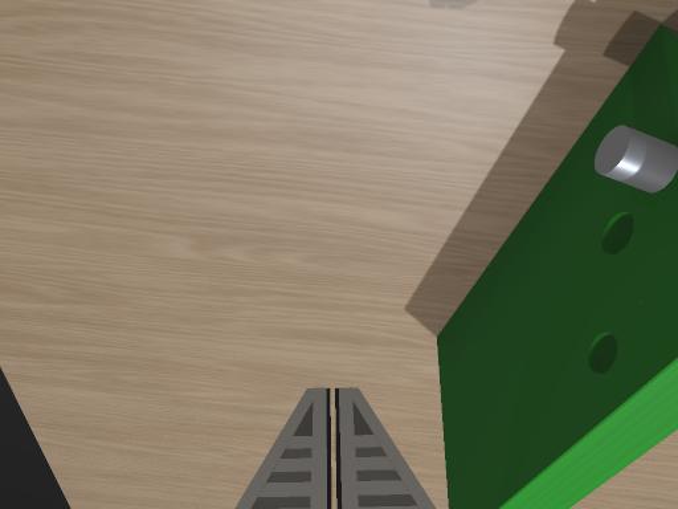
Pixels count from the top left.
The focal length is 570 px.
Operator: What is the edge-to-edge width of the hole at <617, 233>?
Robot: 1.6 cm
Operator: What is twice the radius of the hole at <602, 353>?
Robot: 1.4 cm
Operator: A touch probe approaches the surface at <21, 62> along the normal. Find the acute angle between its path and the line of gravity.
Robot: 0 degrees
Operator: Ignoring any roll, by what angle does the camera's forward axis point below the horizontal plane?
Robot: 50 degrees
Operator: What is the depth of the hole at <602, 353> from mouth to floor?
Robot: 0.5 cm
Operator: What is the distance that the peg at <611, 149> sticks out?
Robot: 1.8 cm
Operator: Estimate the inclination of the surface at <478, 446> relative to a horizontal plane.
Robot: 90 degrees
